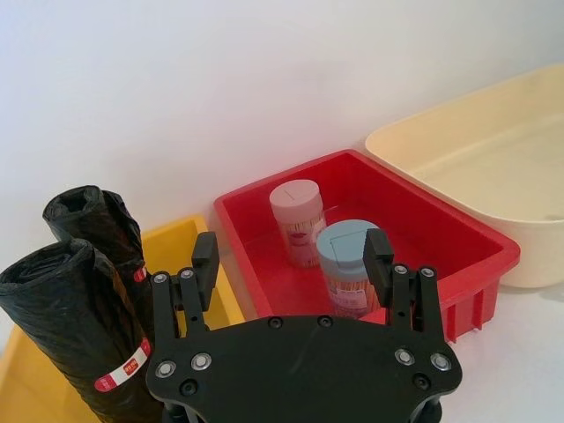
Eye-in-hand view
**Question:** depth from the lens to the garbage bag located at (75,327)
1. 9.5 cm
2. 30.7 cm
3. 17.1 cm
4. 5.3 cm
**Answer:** 3. 17.1 cm

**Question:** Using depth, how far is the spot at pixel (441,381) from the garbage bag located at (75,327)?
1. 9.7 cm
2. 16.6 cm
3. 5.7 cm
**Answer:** 2. 16.6 cm

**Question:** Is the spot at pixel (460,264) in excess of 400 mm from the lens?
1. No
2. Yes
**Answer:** 1. No

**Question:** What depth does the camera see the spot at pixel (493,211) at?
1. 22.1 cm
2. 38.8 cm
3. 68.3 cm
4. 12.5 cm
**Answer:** 2. 38.8 cm

